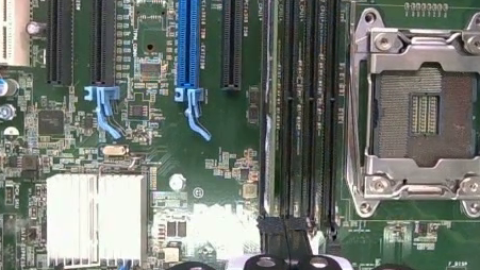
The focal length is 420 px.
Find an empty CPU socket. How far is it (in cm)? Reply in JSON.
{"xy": [427, 112], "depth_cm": 20.6}
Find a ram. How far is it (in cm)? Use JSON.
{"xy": [270, 64], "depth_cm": 20.4}
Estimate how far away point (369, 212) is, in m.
0.208
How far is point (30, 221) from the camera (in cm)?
20.3
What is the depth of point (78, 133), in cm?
20.3
